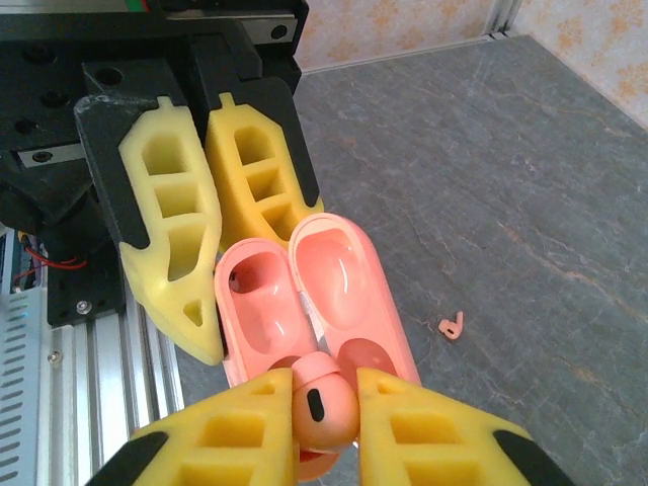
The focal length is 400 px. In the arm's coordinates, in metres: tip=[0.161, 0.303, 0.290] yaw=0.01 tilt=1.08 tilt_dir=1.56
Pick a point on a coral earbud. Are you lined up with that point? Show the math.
Coral earbud: at (325, 400)
Going straight down, the gripper lands at: (329, 388)
Gap right in the picture ≈ -0.002 m
Gap up in the picture ≈ -0.005 m
Picture right, in the arm's axes = (cos(yaw), sin(yaw)) = (cos(0.01), sin(0.01)) = (1.000, 0.010)
Picture up, in the arm's axes = (-sin(yaw), cos(yaw)) = (-0.010, 1.000)
Move = gap right * picture right + gap up * picture up = -0.002 * (1.000, 0.010) + (-0.005) * (-0.010, 1.000) = (-0.002, -0.005) m
Goal = tip + move = (0.161, 0.303) + (-0.002, -0.005) = (0.159, 0.298) m
Length of the move = sqrt((-0.002)^2 + (-0.005)^2) = 0.005 m
Lined up (within 0.02 m)? 0.005 < 0.02, so yes
